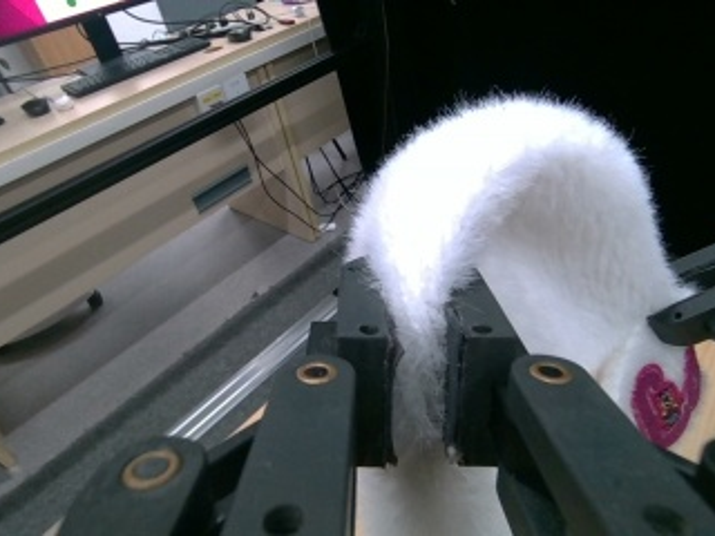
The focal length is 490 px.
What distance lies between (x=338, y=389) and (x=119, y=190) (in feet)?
4.59

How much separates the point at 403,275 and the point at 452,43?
125.3 cm

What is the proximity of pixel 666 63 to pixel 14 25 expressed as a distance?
1.61m

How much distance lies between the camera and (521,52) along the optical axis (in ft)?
3.72

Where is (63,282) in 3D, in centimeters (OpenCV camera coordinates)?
(-77.4, 3.8, 126.7)

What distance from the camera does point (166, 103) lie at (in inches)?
49.78

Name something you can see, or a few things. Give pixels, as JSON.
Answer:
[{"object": "fuzzy fabric", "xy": [506, 224]}]

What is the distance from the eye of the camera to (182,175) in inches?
55.26

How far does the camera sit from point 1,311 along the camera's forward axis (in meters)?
1.18

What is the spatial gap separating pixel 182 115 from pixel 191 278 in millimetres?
695

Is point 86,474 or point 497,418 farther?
point 86,474

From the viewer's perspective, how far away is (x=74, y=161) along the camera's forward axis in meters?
1.16

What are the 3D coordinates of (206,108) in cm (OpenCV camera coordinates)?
(-42.0, -44.6, 134.6)

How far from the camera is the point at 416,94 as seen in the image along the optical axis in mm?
1350

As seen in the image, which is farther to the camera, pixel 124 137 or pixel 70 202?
pixel 124 137

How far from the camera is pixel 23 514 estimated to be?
119.1 centimetres

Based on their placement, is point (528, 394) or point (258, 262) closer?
point (528, 394)

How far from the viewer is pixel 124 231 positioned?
1.34 m
